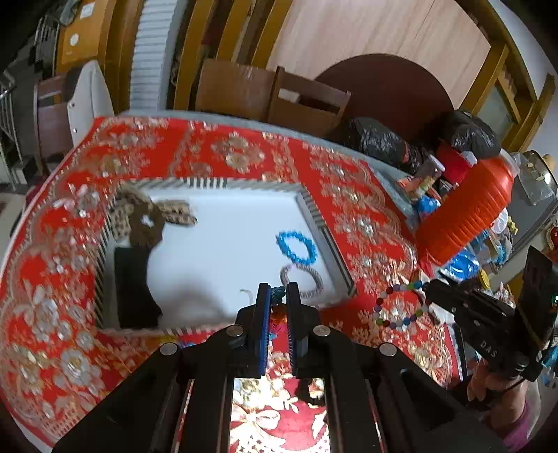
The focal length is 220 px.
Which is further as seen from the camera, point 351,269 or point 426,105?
point 426,105

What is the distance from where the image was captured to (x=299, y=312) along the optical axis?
3.64 inches

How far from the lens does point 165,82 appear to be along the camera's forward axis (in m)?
0.82

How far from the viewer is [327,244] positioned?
33.7 cm

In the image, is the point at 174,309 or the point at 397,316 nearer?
the point at 174,309

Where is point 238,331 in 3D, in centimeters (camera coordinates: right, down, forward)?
(-1.6, 3.8, 7.7)

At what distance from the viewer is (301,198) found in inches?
15.70

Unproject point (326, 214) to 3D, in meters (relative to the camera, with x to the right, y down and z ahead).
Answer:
(0.095, -0.041, 0.424)

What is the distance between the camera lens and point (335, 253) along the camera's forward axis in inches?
12.64

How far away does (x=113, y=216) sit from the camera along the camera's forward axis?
0.23 meters

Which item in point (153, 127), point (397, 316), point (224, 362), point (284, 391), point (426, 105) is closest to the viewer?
point (224, 362)

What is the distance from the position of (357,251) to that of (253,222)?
0.20 m

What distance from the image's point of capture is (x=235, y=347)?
2.85 inches

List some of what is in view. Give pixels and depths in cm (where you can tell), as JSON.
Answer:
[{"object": "teal-and-orange beaded strand", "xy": [278, 307]}, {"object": "red-clothed bench", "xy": [348, 195], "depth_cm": 50.3}]

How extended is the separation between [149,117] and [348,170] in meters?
0.59

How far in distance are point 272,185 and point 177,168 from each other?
190 millimetres

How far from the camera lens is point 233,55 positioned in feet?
2.44

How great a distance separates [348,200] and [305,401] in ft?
1.39
